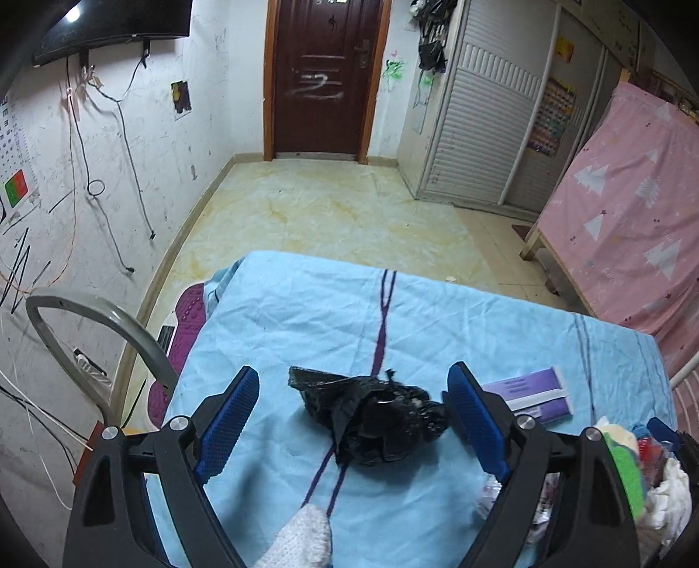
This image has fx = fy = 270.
line length the purple packet at (531, 391) to the spot at (474, 282) (metres) = 1.35
the purple packet at (531, 391) depth from viewpoint (metres) = 0.14
the crumpled black plastic bag at (376, 417) depth (metres) = 0.11
range to the blue-clothed table at (306, 315) (metres) = 0.18
the spot at (412, 123) observed depth (metres) = 1.73
the spot at (526, 216) depth value (metres) = 1.96
distant one of the spot at (174, 171), the spot at (183, 427) = spot at (174, 171)
line length the blue-clothed table at (306, 315) to the spot at (183, 427) (metres) = 0.12
